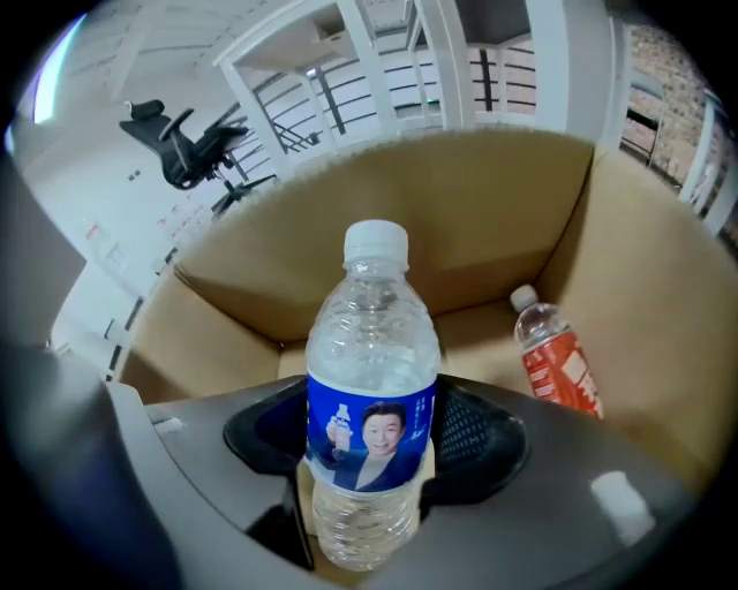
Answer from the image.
The camera sees the spot at pixel (x=447, y=183) at a depth of 9.4 centimetres.
The spot at pixel (x=506, y=318) has a depth from the camera of 18.6 centimetres.
The depth of the spot at pixel (x=281, y=207) is 10.1 centimetres.
